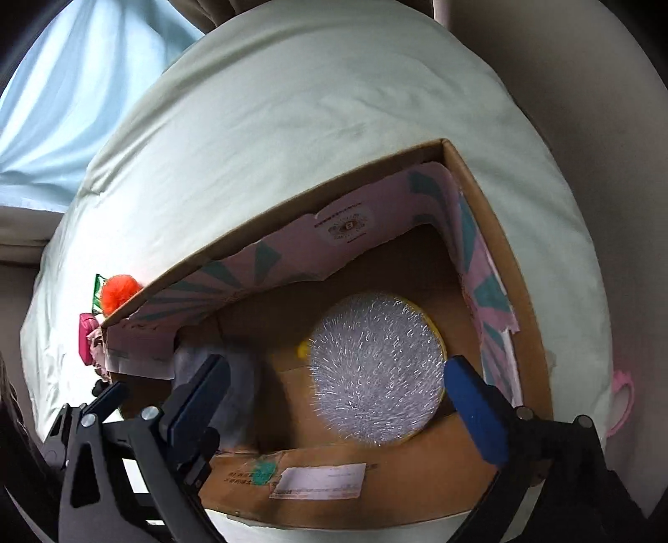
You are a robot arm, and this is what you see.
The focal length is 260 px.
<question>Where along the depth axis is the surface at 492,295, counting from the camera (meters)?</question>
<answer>About 0.096 m.</answer>
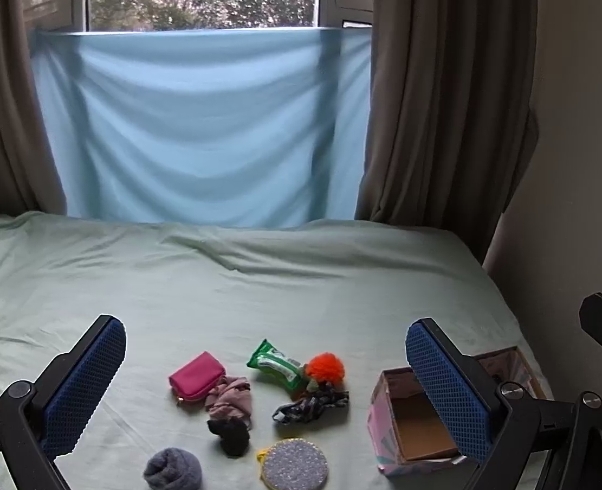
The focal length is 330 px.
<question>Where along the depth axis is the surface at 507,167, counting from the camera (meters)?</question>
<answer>About 0.930 m.</answer>
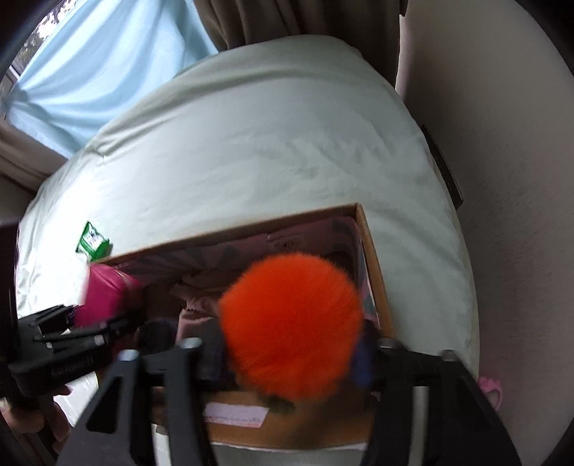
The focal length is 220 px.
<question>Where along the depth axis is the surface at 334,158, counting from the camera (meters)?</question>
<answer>About 0.259 m.</answer>
